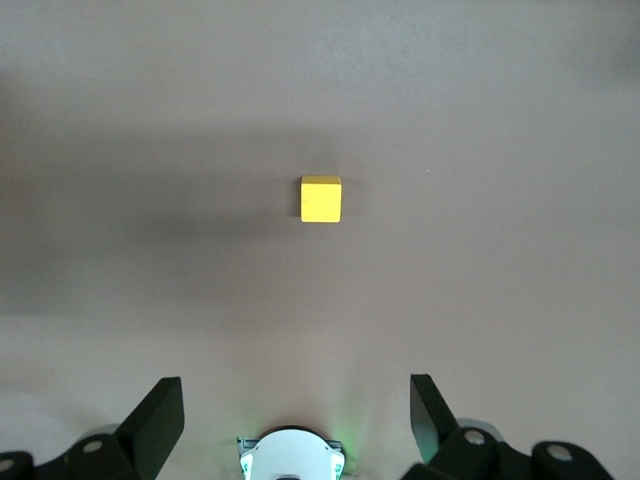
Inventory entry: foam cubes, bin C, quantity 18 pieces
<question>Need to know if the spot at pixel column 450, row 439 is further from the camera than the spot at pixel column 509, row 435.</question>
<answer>Nope</answer>
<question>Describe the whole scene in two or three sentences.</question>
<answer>A small yellow cube sits alone on a plain grey surface with soft shadows around it. Two black gripper fingers reach in from the bottom corners, and a rounded white part with a greenish glow sits between them at the bottom edge.</answer>
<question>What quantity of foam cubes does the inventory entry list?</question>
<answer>The entry lists 18 pieces.</answer>
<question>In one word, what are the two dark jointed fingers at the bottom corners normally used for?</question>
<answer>Gripping</answer>
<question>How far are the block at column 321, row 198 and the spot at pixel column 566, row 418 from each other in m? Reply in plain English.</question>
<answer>My estimate is 0.602 m.</answer>
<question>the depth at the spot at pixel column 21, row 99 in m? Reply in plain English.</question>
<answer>Somewhere near 0.475 m.</answer>
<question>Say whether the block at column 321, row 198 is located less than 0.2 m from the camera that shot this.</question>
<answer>Nope</answer>
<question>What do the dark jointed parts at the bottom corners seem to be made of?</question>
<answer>They seem to be made of black plastic or painted metal, with lighter round fasteners at the joints.</answer>
